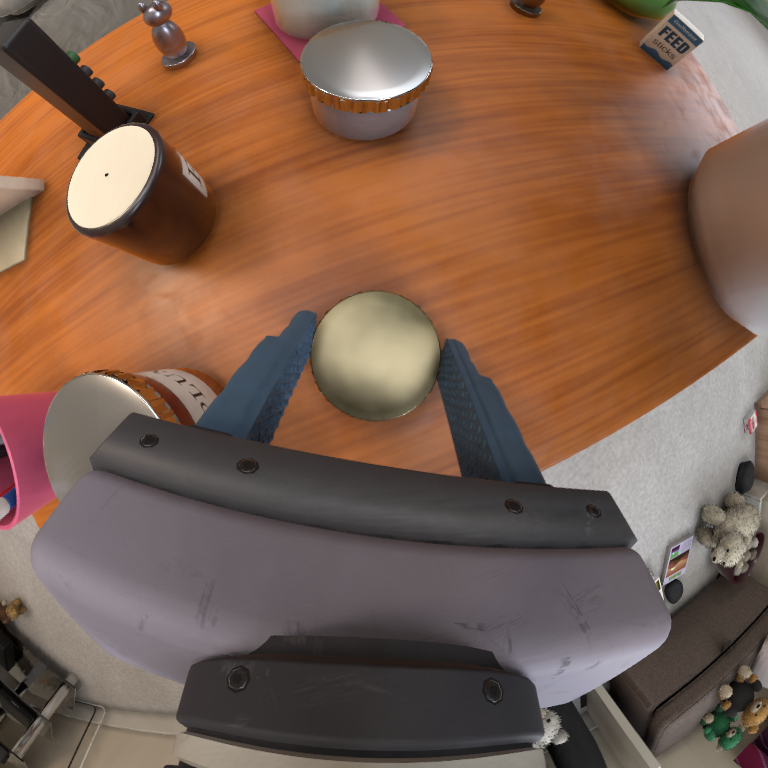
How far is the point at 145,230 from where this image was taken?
152 millimetres

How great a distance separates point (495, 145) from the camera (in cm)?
22.3

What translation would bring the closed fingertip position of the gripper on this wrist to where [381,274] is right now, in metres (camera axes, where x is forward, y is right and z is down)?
(0.020, 0.002, -0.047)

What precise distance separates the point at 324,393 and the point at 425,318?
7.1 cm

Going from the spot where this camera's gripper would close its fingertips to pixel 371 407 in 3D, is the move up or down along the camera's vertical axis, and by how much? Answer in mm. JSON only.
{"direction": "down", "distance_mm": 36}

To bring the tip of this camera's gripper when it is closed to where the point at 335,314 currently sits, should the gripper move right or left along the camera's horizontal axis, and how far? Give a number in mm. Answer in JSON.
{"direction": "left", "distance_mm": 24}

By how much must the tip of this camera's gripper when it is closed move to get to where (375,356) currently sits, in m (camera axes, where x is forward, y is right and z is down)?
(-0.005, -0.001, 0.008)

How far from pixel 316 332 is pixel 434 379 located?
71mm

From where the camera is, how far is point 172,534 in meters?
0.050

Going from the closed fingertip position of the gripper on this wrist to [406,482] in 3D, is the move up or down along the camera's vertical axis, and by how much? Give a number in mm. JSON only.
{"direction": "down", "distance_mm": 44}

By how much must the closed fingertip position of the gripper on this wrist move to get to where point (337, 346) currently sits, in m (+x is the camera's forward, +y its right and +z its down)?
(-0.007, -0.022, 0.002)

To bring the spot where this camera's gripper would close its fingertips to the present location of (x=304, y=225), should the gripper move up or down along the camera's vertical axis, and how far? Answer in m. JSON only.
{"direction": "up", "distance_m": 0.081}

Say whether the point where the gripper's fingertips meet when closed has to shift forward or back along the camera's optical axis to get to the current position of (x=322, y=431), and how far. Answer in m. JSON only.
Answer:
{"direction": "forward", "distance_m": 0.027}

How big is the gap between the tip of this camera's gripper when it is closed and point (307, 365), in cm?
5.2

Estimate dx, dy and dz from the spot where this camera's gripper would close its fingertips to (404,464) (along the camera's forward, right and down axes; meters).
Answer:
(0.033, 0.017, 0.077)

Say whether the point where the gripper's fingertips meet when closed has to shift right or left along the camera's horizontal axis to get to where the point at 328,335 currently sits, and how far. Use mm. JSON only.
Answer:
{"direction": "left", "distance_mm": 27}

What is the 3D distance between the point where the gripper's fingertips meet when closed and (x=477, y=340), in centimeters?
7.1

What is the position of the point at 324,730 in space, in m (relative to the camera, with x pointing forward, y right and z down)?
(0.026, -0.006, 0.037)

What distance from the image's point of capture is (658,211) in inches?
9.29

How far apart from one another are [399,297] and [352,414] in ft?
0.232
